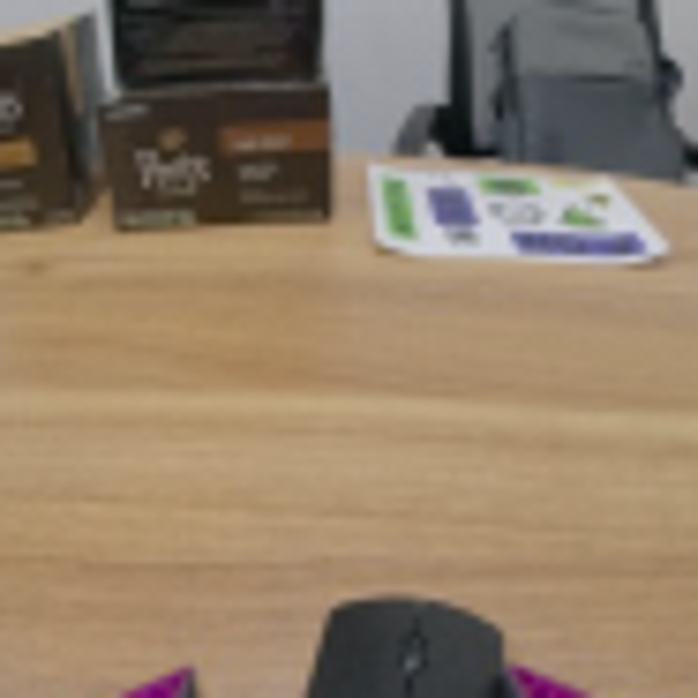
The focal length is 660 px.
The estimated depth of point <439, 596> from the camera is 21.5 cm.
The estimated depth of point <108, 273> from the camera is 38.6 cm.
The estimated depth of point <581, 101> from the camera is 99.2 cm.
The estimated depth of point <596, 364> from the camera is 31.8 cm.
